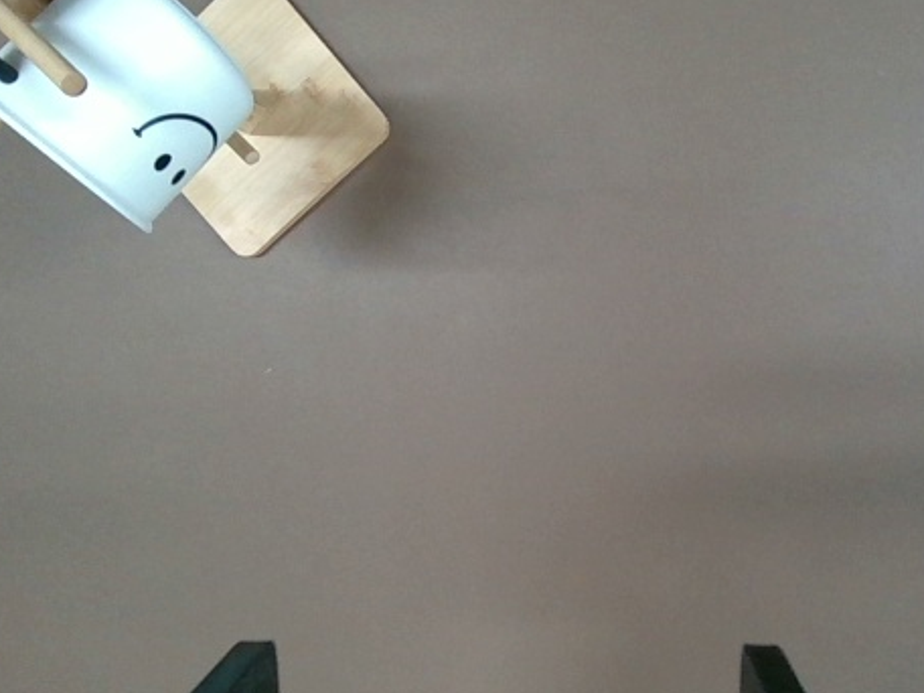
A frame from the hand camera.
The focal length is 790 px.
Required end-effector translation to the cup at 118,86 (centimetres)? Reply in plain English.
Answer: Head 17.7 centimeters left, 17.6 centimeters up and 18.2 centimeters forward.
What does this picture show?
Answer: It shows a white smiley-face mug on a wooden peg stand at the corner of a bare grey-brown surface, seen from above with two dark gripper tips at the bottom.
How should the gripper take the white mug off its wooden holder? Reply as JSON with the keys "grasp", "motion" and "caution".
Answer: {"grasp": "close gently on the rim or wall of the mug, clear of the wooden pegs", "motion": "ease the mug along the peg it hangs on until it is free, then lift it away", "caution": "avoid pulling sideways, which could tip the holder or knock the mug against a peg"}
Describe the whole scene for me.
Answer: A white mug with a simple black smiling face hangs on a light wooden holder with pegs and a flat base, in the top left corner. The rest of the view is a plain, mostly empty grey-brown surface with soft shadows. The dark tips of the gripper show at the bottom edge.
